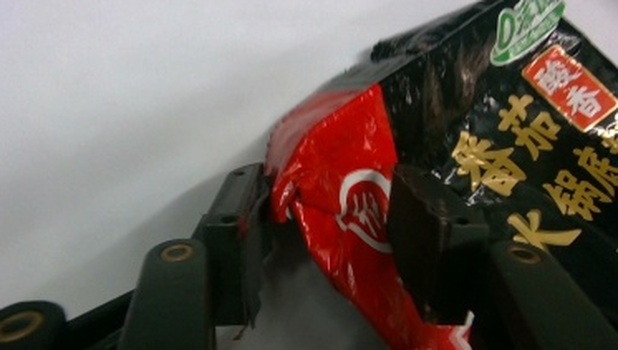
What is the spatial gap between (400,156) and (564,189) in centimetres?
6.0

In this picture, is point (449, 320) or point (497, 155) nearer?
point (449, 320)

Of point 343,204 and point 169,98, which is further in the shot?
point 169,98

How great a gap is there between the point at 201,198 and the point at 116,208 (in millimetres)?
24

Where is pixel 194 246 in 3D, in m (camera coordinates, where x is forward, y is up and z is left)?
(0.067, -0.013, 0.022)

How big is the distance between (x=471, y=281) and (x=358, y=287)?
0.079ft

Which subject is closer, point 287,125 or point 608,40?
point 287,125

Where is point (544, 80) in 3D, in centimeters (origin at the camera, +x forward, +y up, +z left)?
(12.1, 3.1, -7.7)

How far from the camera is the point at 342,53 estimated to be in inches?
5.56

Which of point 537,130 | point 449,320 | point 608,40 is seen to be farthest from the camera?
point 608,40

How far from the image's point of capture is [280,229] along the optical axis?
0.102 m

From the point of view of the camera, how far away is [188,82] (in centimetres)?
12.2

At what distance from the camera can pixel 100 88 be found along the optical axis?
0.372 feet

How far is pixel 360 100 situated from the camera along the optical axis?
9.2 centimetres

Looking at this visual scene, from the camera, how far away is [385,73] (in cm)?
9.8

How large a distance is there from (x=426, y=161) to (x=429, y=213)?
1.42 inches

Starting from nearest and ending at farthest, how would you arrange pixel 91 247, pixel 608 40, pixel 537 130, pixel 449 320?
pixel 449 320 < pixel 91 247 < pixel 537 130 < pixel 608 40

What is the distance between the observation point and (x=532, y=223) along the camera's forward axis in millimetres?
113

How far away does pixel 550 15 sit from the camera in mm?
123

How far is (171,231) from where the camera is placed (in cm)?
10.3

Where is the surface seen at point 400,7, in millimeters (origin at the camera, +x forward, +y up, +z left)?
(158, 72, -39)

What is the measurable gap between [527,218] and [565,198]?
1.7cm
